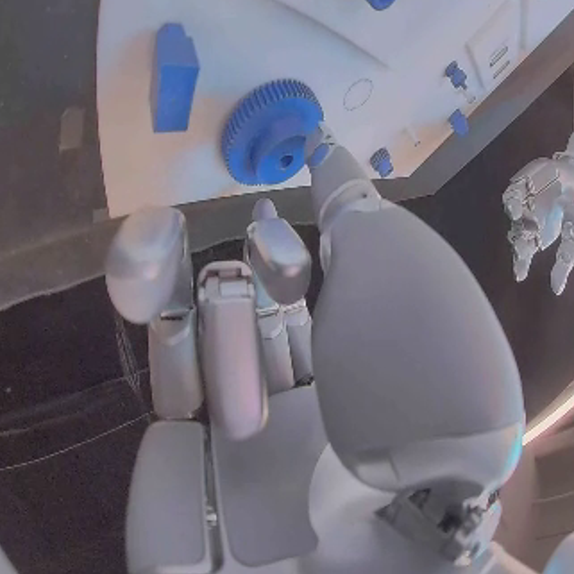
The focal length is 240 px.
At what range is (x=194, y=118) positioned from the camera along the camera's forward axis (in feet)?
0.32

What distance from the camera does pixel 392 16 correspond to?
75 millimetres

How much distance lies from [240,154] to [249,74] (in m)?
0.04

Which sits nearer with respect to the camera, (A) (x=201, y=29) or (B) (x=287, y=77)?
(A) (x=201, y=29)

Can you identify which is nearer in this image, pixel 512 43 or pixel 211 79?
pixel 211 79

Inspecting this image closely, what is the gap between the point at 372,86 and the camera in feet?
0.43

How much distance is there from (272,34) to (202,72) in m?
0.03

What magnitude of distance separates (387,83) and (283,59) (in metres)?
0.09

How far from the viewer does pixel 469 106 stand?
21.5cm

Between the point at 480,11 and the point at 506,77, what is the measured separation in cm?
20.1

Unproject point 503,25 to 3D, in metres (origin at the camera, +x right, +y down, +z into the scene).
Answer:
(0.170, -0.167, 0.091)

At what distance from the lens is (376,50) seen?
0.301ft

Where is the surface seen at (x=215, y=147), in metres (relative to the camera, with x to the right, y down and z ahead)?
(-0.042, -0.060, 0.123)

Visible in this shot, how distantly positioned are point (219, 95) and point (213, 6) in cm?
3.7

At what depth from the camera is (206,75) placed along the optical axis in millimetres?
83

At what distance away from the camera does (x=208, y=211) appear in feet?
0.60

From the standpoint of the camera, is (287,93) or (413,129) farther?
(413,129)

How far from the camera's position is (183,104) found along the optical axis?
6.5 centimetres

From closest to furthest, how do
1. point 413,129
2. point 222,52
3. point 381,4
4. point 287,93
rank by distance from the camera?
point 381,4, point 222,52, point 287,93, point 413,129

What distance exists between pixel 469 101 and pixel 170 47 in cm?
26.8

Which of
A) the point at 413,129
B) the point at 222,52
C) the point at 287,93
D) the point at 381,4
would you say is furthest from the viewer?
the point at 413,129

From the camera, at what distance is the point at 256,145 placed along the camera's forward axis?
4.54 inches

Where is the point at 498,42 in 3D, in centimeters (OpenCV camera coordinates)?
(17.6, -16.7, 10.6)
